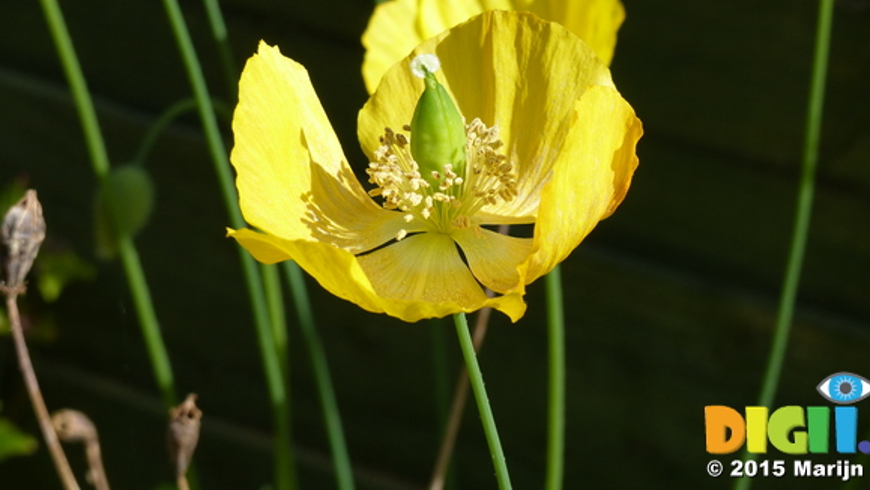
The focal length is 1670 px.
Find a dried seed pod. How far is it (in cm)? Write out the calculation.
Position in the image: (184, 433)
Edges: (178, 477), (191, 393)
Apparent size = √((191 - 178)² + (477 - 393)²) = 85 px
True size ≈ 1.1 cm
Distance from the camera = focal length · true size / apparent size = 1670 · 1.1 / 85 = 21.6 cm
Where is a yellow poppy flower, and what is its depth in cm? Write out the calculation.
Position in the image: (445, 226)
Edges: (241, 208), (640, 130)
Apparent size = √((640 - 241)² + (208 - 130)²) = 407 px
True size ≈ 5.9 cm
Distance from the camera = focal length · true size / apparent size = 1670 · 5.9 / 407 = 24.2 cm
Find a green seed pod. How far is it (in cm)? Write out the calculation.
Position in the image: (436, 127)
Edges: (427, 54), (442, 179)
Apparent size = √((442 - 427)² + (179 - 54)²) = 126 px
True size ≈ 1.7 cm
Distance from the camera = focal length · true size / apparent size = 1670 · 1.7 / 126 = 22.5 cm
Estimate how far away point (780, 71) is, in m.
0.381
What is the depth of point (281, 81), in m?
0.229
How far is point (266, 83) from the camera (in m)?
0.224
